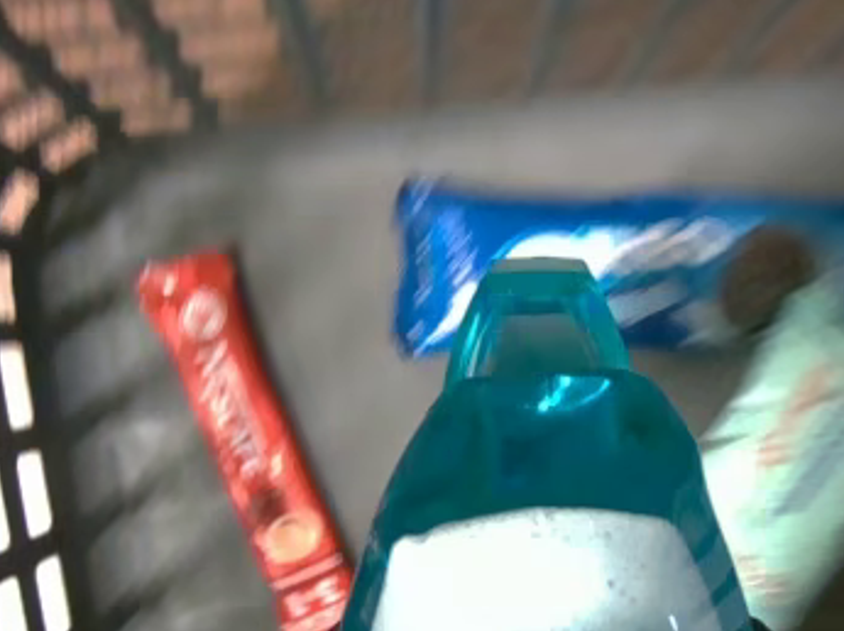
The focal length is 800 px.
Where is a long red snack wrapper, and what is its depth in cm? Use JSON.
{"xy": [184, 284], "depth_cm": 27.6}
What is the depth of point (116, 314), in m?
0.28
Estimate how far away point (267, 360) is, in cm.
29.0
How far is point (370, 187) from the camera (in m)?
0.29
